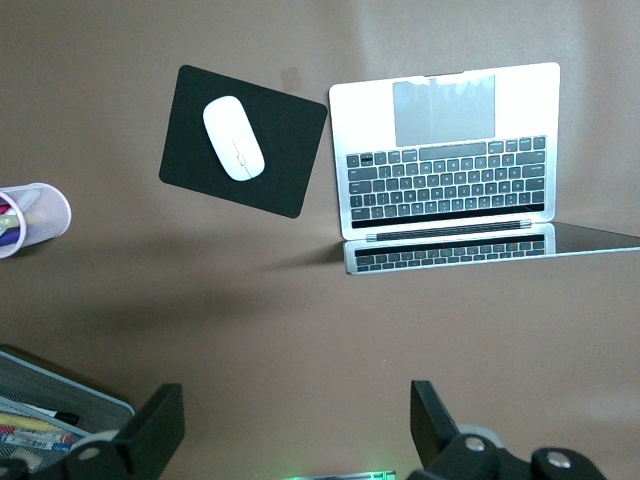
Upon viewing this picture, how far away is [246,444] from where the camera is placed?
643 millimetres

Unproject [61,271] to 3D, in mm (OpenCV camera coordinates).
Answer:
(-396, 41, 581)

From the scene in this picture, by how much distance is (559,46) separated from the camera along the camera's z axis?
49.9 centimetres

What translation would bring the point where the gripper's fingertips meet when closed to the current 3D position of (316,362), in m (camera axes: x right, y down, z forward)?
(0.000, 0.123, 0.442)

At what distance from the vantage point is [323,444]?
639 millimetres

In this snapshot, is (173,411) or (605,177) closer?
(173,411)

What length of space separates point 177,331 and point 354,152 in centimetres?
38.1

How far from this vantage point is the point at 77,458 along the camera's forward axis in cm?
10.1

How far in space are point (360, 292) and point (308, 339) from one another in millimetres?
110

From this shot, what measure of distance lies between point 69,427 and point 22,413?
0.325 feet

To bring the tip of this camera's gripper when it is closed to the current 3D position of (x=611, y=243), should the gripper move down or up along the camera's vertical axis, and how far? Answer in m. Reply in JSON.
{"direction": "up", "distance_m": 0.063}

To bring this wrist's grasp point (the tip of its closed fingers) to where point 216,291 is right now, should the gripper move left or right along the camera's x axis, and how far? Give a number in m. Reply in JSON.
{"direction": "left", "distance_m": 0.150}

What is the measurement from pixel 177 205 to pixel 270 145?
0.526 feet

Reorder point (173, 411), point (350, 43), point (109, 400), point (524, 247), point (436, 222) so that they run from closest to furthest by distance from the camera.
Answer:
point (173, 411), point (524, 247), point (350, 43), point (436, 222), point (109, 400)

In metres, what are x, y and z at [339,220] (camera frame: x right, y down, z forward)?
(0.023, -0.034, 0.555)

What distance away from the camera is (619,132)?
0.521m

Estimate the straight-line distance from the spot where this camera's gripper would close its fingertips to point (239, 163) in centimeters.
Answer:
40.7

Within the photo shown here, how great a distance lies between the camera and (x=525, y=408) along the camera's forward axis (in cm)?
61.7

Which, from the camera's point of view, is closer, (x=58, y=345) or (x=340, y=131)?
(x=340, y=131)

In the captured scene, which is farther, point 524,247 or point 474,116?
point 474,116

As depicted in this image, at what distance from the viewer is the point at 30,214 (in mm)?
494

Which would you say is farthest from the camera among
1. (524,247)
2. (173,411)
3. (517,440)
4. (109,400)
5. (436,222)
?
(517,440)

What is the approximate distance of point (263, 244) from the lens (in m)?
0.566

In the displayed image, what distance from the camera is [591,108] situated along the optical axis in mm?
515

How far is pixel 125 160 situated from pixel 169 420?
0.498m

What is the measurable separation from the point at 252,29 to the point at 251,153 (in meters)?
0.160

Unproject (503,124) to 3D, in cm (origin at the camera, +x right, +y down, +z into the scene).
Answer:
(24.2, -16.1, 51.6)
